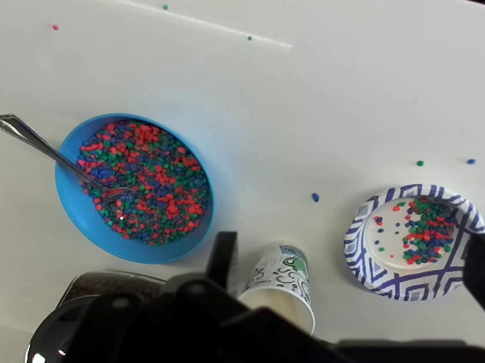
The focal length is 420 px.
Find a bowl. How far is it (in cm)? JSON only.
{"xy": [78, 201], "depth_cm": 48.4}
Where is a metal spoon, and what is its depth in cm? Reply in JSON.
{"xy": [34, 138], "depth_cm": 42.2}
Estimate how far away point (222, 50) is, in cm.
43.4
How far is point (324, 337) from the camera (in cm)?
60.1
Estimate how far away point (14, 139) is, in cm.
51.5
